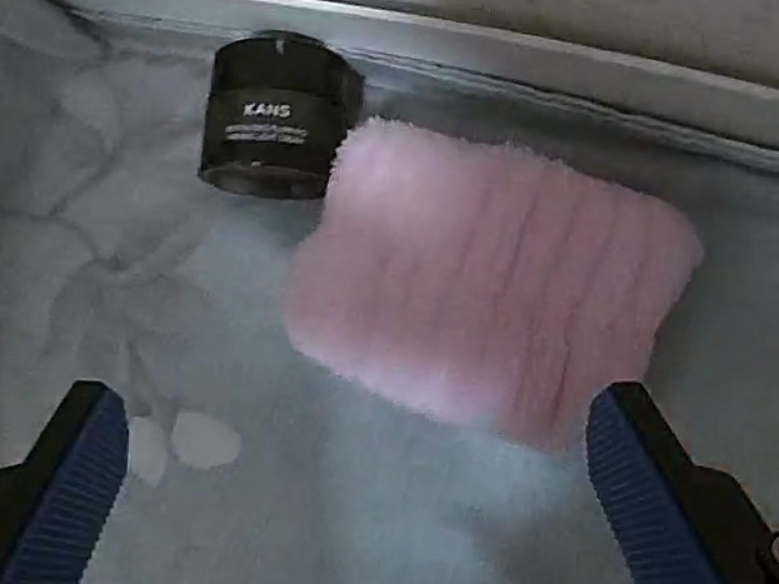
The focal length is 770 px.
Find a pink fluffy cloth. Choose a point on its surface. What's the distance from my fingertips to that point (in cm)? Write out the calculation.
Where the fingertips would meet: at (349, 397), depth ≈ 12.9 cm
Pink fluffy cloth: at (473, 281), depth ≈ 14.8 cm
Forward = object depth − fingertip depth = 14.8 − 12.9 = 1.9 cm
Right of the fingertips ≈ 2.4 cm
Down from the fingertips ≈ -1.8 cm
Total distance = √(forward² + right² + down²) = √(1.9² + 2.4² + (-1.8)²) = 3.6 cm
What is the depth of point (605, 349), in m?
0.14
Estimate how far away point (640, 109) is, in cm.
14.6
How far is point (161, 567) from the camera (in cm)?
19.5
